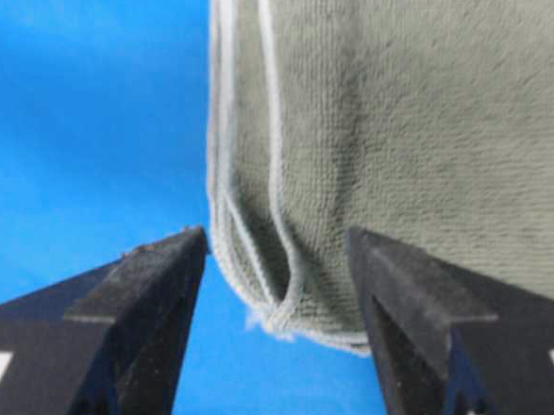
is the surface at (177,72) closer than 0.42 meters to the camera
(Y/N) Y
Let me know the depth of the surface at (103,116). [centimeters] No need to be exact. 24
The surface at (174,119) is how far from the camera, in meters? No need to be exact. 0.23
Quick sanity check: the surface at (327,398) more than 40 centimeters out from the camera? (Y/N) N
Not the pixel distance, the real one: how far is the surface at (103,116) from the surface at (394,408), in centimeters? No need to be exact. 17
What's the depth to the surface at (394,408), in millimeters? 118
